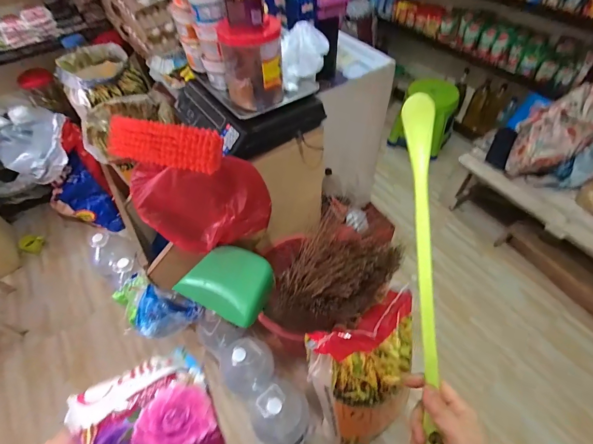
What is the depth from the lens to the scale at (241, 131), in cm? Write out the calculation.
Edge pixels: (177, 100), (325, 119)
Physical size parallel to the image plane ≈ 41.5 cm
Size in the image = √((325 - 177)² + (119 - 100)²) = 149 px
Focal length ≈ 330 px
Depth = focal length · physical size / size in the image = 330 · 41.5 / 149 = 91.9 cm
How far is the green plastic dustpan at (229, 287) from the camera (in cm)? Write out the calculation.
Edge pixels: (191, 269), (262, 309)
Physical size parallel to the image plane ≈ 20.3 cm
Size in the image = √((262 - 191)² + (309 - 269)²) = 81 px
Depth = focal length · physical size / size in the image = 330 · 20.3 / 81 = 82.7 cm
